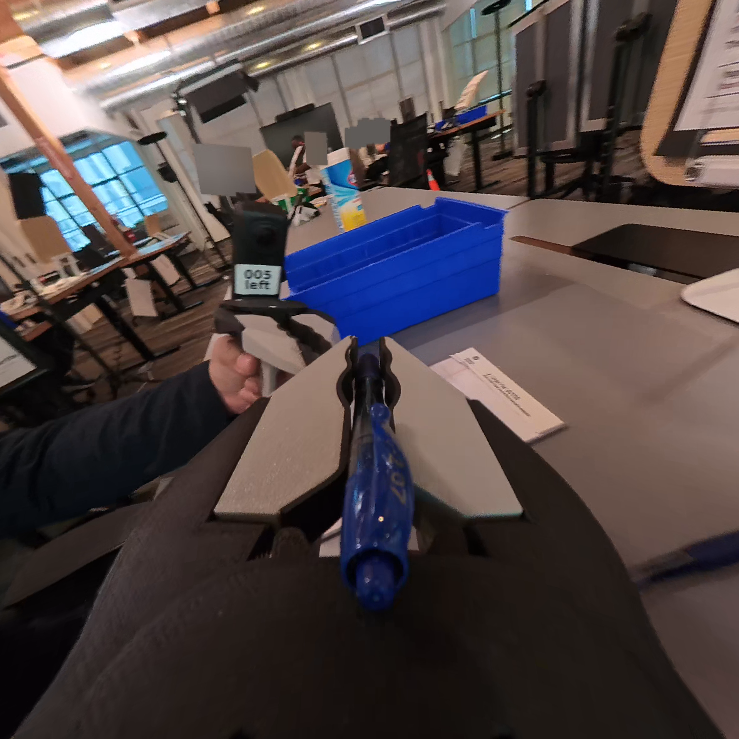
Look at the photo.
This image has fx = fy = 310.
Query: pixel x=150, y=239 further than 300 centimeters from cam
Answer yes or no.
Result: yes
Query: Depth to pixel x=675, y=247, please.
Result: 37.6 centimeters
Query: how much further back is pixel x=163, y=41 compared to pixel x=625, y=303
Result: 384.8 centimeters
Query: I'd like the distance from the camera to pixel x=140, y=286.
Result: 368.0 centimeters
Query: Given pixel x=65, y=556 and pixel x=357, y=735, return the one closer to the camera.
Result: pixel x=357, y=735
